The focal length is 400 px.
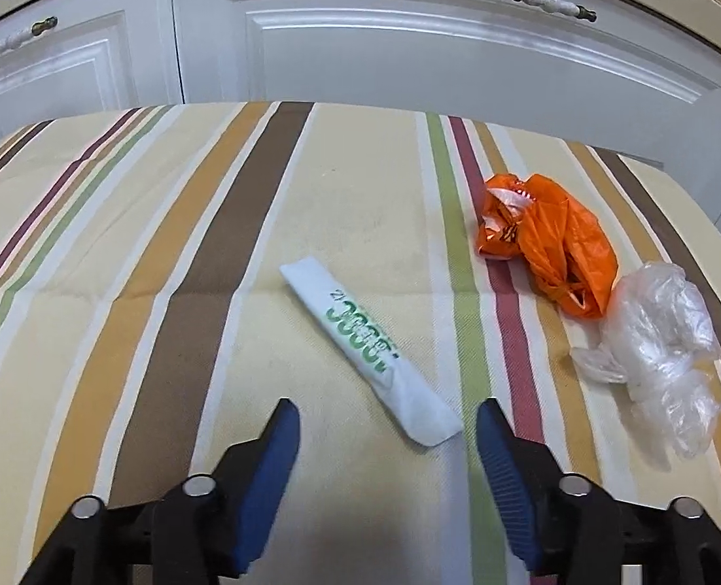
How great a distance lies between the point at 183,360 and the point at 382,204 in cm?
13.5

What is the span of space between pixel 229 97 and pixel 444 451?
0.430m

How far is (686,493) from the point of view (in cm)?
11.0

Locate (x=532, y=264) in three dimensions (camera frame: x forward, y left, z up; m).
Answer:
(0.165, -0.075, 0.013)

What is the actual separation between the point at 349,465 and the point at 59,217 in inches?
9.55

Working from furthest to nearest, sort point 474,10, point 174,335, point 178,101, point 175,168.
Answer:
point 178,101
point 474,10
point 175,168
point 174,335

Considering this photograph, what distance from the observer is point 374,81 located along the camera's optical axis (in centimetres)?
40.1

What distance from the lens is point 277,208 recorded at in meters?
0.216

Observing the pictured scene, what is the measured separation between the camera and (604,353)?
14.4 centimetres

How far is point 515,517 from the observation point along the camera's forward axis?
0.076 metres

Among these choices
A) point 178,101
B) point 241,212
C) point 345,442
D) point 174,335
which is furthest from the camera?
point 178,101

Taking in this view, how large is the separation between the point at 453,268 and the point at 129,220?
0.609 feet

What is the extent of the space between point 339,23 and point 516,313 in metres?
0.349

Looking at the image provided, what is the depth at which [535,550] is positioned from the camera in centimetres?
6.0

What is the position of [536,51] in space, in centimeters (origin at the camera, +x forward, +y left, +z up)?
(36.8, -19.3, 27.8)

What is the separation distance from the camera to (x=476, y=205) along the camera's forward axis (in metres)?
0.230

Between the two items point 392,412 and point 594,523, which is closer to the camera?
point 594,523

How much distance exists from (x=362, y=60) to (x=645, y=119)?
15.56 inches

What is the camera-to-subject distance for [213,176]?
24.0 centimetres

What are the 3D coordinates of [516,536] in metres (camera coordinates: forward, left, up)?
(0.072, -0.033, -0.053)

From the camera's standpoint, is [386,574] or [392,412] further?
[392,412]

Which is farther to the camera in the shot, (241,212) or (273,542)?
(241,212)

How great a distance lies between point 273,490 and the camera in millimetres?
89
